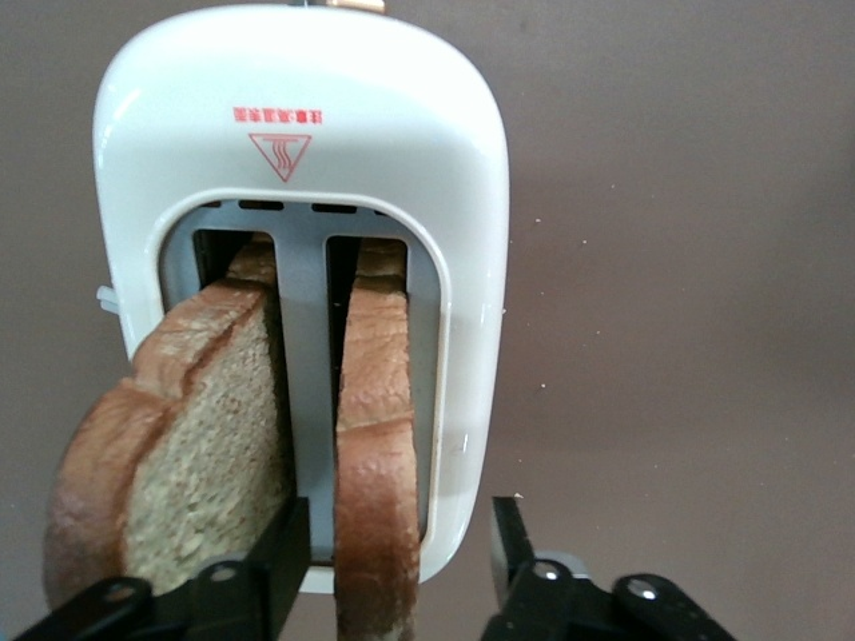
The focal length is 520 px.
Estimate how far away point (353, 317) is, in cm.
14.9
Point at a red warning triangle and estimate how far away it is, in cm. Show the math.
Position in the image: (283, 150)
Edge pixels: (280, 134), (280, 178)
Span in pixels = 178 - 134 = 44 px
Physical span: about 1.2 cm
Distance from the camera = focal length * physical span / span in pixels = 520 * 1.2 / 44 = 14.2 cm
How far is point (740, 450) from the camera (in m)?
0.38
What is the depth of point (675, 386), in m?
0.36
